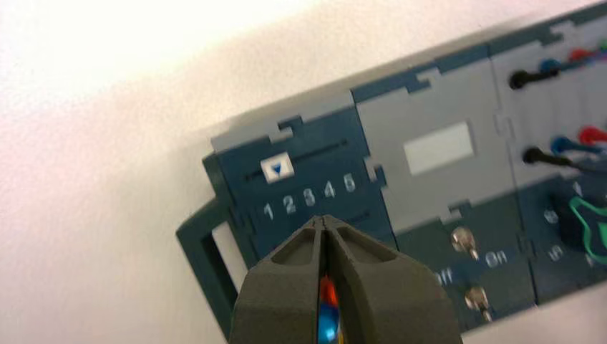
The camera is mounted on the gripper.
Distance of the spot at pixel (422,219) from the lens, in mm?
approximately 230 millimeters
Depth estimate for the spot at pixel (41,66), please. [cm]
approximately 26 centimeters
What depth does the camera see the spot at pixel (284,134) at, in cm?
approximately 21 centimeters
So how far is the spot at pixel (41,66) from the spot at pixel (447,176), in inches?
approximately 14 inches
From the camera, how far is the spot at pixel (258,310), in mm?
approximately 70 millimeters
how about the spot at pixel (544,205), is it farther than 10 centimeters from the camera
yes
